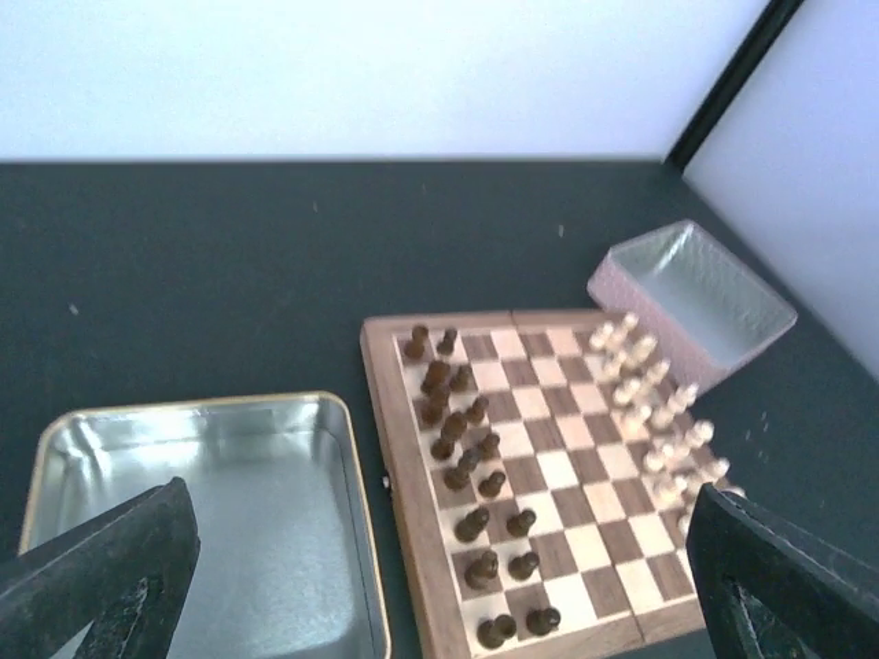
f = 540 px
Hey, is the dark pawn at (541, 621) within 0.2m of your fingertips right now?

Nope

lateral offset of the board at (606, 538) from the gripper fingers? Answer in metres. Round it. Positive means right.

0.12

vertical offset, wrist-cam image, gripper line to the board
Answer in metres. Round it. Count up as positive.

-0.24

How far ahead of the fingertips is the board, measured along the gripper's pointing direction? Answer in metres. Round it.

0.22

